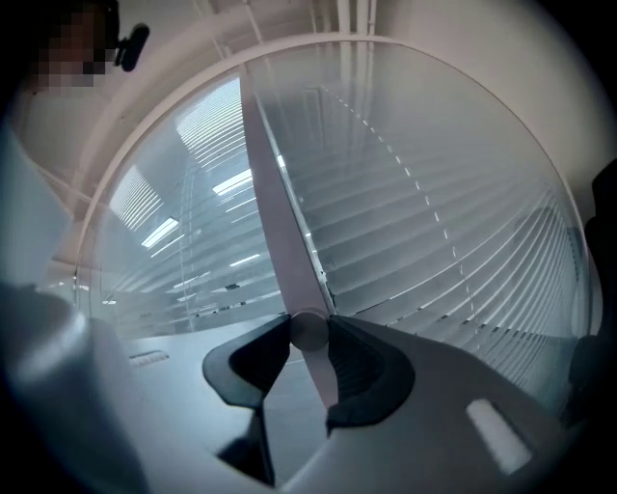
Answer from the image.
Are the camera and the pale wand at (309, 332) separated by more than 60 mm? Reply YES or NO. YES.
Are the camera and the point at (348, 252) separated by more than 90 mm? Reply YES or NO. YES.
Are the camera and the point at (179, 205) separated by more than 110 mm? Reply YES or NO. YES.
